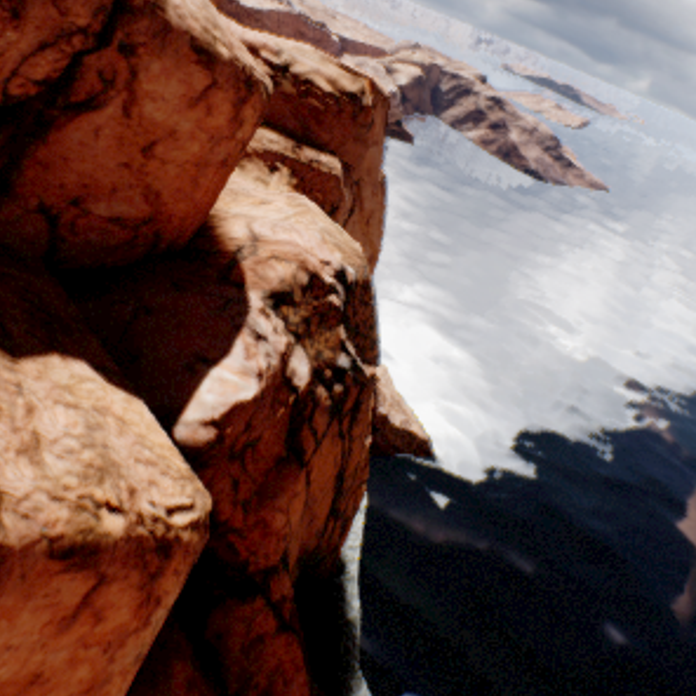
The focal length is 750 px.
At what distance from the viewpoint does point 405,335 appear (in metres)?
64.2

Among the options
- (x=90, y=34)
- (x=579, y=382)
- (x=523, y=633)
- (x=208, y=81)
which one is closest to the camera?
(x=90, y=34)

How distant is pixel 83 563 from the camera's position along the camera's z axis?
669 inches

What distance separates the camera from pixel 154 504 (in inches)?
740

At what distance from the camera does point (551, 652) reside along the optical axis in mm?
41897

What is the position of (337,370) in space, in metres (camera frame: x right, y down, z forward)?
(-0.52, 0.65, 28.95)

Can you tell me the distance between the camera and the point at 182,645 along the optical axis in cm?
2502

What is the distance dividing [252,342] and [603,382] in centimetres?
5401

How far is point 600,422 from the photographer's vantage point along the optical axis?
65744 millimetres

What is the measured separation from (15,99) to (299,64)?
27835 millimetres

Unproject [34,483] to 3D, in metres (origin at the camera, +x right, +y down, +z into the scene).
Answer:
(-6.73, 2.78, 16.18)

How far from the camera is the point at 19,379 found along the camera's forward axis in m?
17.3

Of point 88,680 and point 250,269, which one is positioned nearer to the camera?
point 88,680

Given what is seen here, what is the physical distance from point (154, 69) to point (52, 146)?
4.07 m

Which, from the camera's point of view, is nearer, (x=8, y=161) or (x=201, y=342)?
(x=8, y=161)

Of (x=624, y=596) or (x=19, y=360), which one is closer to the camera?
(x=19, y=360)

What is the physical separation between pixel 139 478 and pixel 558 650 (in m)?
30.3

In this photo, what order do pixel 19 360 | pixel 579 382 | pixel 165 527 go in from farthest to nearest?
pixel 579 382
pixel 165 527
pixel 19 360

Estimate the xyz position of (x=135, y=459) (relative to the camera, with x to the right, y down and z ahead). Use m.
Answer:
(-5.35, 2.65, 19.02)

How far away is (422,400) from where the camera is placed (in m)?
56.6

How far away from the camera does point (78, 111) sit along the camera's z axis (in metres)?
21.9

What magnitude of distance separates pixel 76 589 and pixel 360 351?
60.3ft

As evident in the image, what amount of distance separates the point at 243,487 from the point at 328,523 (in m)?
10.0
